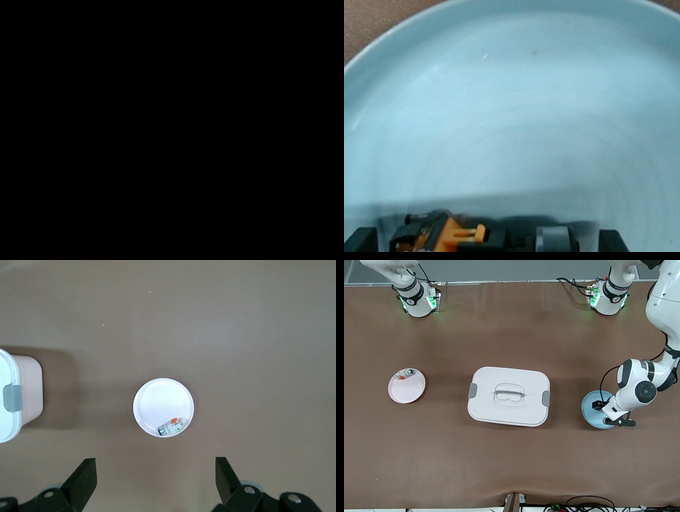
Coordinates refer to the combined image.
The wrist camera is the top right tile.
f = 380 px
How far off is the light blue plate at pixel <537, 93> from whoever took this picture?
~0.136 m
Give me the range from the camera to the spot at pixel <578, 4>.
~0.119 m
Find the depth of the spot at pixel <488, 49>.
~0.129 m
